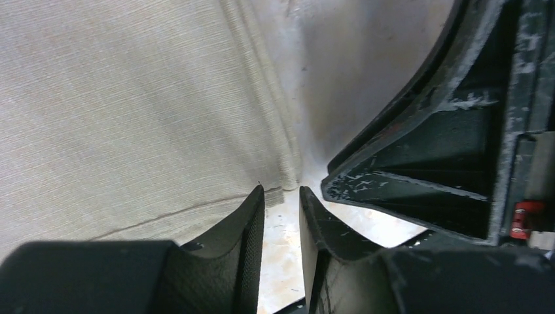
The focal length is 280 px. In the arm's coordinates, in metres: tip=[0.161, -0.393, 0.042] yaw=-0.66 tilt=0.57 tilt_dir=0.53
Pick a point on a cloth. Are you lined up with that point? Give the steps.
Cloth: pixel (147, 132)
Spot straight below the gripper: (271, 173)
Gap right in the image: about -0.067 m
Gap up in the image: about 0.031 m
Image right, in the arm's axes = (cos(yaw), sin(yaw)) = (cos(-0.66), sin(-0.66)) = (0.790, -0.613)
Image up, in the arm's axes = (-sin(yaw), cos(yaw)) = (0.613, 0.790)
Move = gap right * image right + gap up * image up = -0.067 * (0.790, -0.613) + 0.031 * (0.613, 0.790) = (-0.034, 0.066) m
Goal = tip + move = (0.161, -0.393) + (-0.034, 0.066) = (0.127, -0.327) m
Length of the move = sqrt((-0.034)^2 + 0.066^2) = 0.074 m
Lined up (within 0.02 m)? 0.074 >= 0.02, so no
